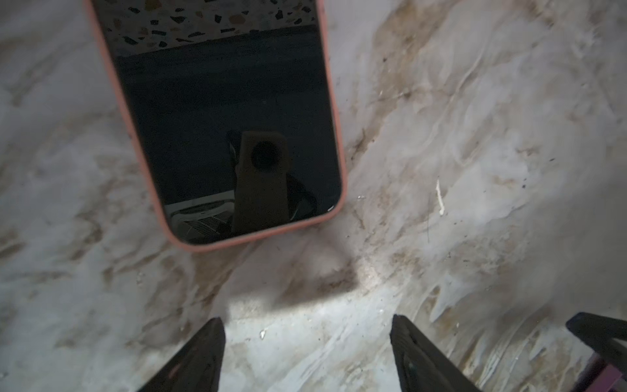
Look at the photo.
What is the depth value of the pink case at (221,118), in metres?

0.079

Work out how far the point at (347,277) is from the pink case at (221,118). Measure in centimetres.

8.8

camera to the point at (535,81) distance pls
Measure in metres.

0.114

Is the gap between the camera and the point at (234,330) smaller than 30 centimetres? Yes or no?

yes

